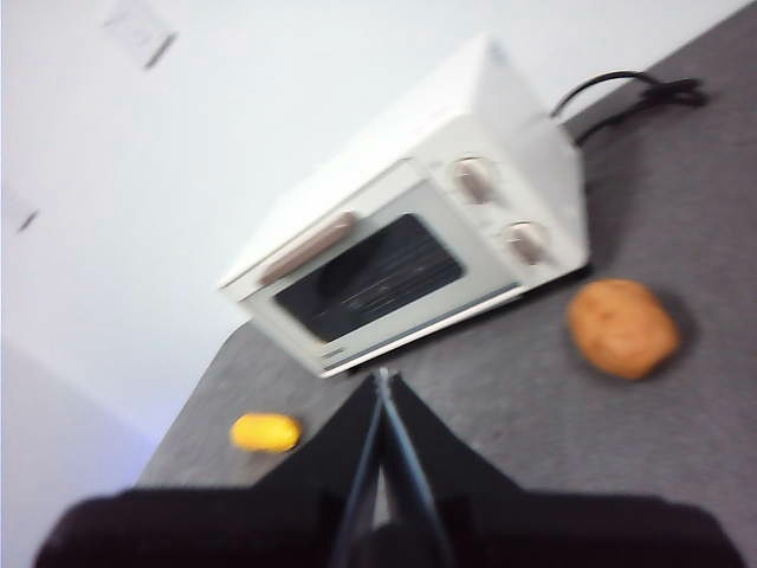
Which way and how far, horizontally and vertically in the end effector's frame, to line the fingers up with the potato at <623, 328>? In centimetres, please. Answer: right: 16.1 cm / down: 8.9 cm
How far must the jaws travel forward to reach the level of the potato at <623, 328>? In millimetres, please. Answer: 213 mm
